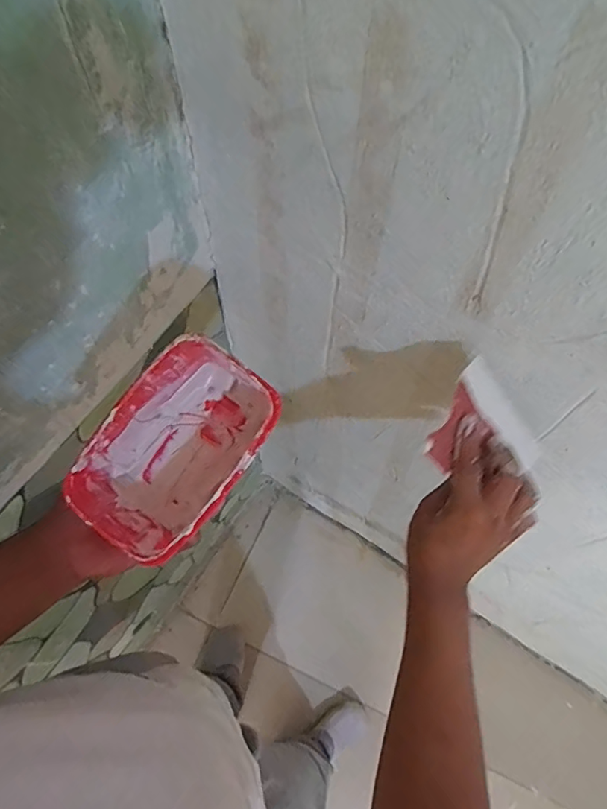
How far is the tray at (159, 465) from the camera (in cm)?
39.4
